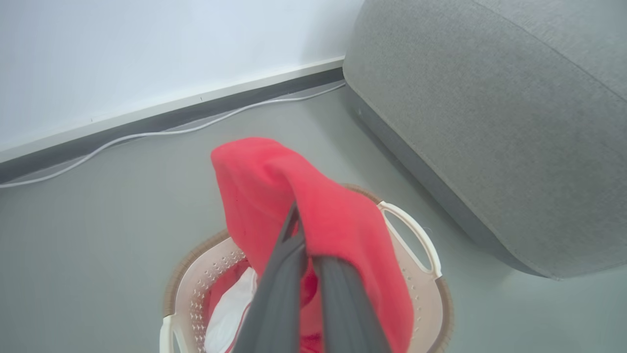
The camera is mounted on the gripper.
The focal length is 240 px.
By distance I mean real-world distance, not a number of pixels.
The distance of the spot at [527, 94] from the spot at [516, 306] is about 40.2 centimeters.
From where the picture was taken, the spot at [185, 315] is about 26.7 centimeters away.
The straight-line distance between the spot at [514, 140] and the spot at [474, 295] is 30.4 centimeters.
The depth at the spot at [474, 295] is 44.0 centimeters.
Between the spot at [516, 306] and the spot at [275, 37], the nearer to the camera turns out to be the spot at [516, 306].
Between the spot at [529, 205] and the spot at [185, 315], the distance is 45.1 centimeters.
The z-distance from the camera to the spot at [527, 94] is 27.3 centimeters.
